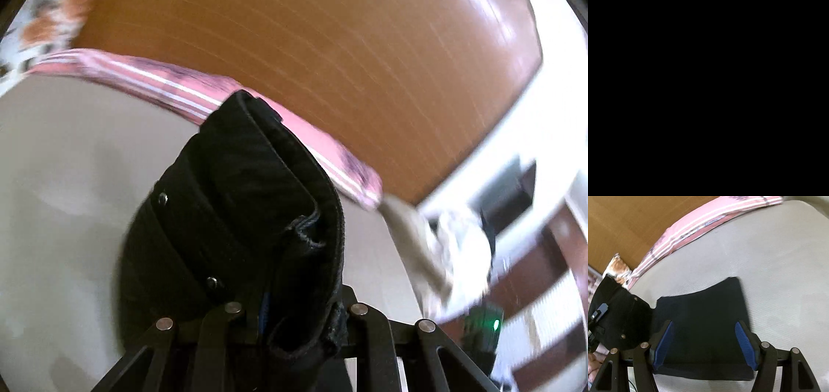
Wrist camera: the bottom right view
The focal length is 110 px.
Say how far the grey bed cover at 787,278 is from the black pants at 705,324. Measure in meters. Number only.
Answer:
0.19
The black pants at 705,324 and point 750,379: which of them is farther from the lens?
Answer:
black pants at 705,324
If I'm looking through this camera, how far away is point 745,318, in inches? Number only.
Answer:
7
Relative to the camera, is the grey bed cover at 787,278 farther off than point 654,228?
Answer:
no
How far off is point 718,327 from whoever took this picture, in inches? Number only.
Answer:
8
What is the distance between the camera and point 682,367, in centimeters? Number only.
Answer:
20
